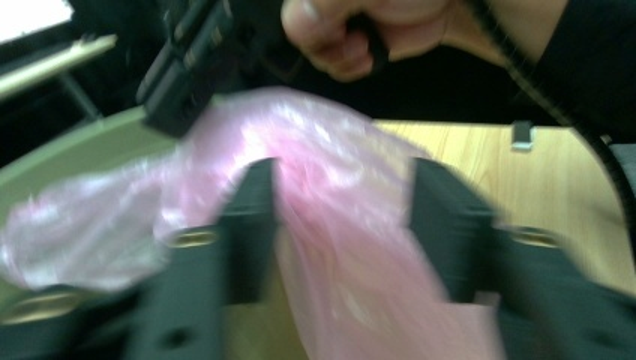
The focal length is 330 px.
The point at 495,201 or the point at 537,78: which one is nearer the camera? Reply in plain English. Answer: Depth-wise, of the point at 495,201 and the point at 537,78, the nearer is the point at 537,78.
The point at 440,149 or the point at 176,84: which one is nearer the camera? Reply in plain English. Answer: Depth-wise, of the point at 440,149 and the point at 176,84, the nearer is the point at 176,84.
The point at 576,161 or the point at 392,18: which one is nearer the camera? Reply in plain English. Answer: Depth-wise, of the point at 576,161 and the point at 392,18, the nearer is the point at 392,18.
What is the depth value of the point at 65,65? Reply in plain English. Answer: In this image, the depth of the point at 65,65 is roughly 1.377 meters.
I need the actual distance from the point at 576,161 to the point at 537,78, not the on-screen one. Reply in plain English. Answer: In the real scene, the point at 576,161 and the point at 537,78 are separated by 0.234 meters, point to point.
